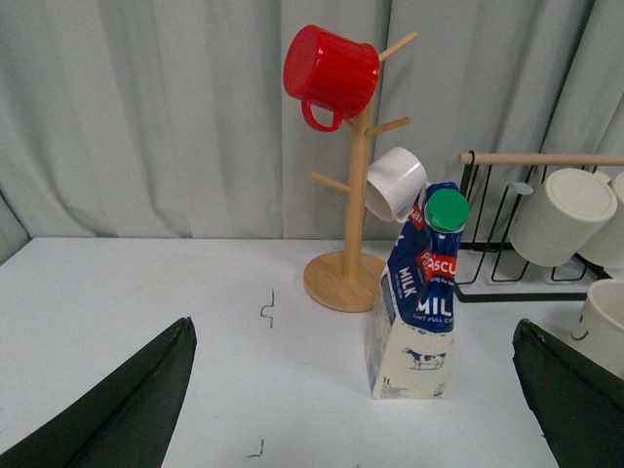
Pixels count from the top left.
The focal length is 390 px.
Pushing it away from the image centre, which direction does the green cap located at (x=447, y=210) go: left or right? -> right
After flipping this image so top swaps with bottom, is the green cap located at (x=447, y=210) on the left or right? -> right
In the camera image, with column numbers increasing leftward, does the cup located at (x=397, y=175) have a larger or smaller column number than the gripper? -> smaller
